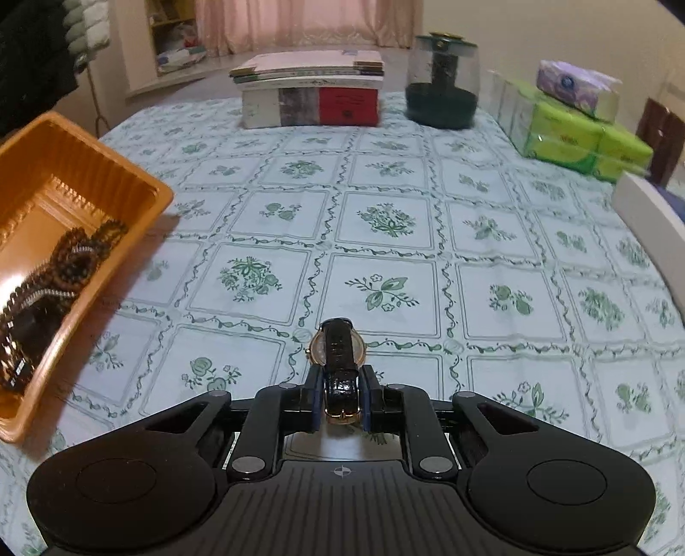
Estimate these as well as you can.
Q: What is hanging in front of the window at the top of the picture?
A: A pink curtain
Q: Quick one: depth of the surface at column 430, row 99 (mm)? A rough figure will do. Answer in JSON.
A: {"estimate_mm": 426}
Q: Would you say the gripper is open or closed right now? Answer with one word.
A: Closed
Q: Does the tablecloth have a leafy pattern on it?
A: Yes, green leaves and flowers
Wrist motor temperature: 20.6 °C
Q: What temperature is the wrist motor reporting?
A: 20.6 °C
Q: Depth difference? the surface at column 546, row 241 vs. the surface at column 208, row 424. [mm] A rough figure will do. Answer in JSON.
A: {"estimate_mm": 192}
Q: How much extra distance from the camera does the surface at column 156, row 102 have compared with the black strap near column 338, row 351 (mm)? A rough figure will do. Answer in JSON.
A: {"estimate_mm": 1078}
